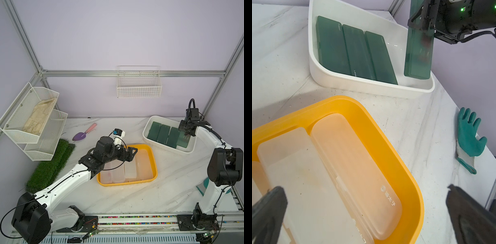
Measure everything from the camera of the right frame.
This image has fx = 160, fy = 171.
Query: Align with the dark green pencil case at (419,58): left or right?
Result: Right
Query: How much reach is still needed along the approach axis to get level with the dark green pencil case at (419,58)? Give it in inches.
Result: 14.0 inches
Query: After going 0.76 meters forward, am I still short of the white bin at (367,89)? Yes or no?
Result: No
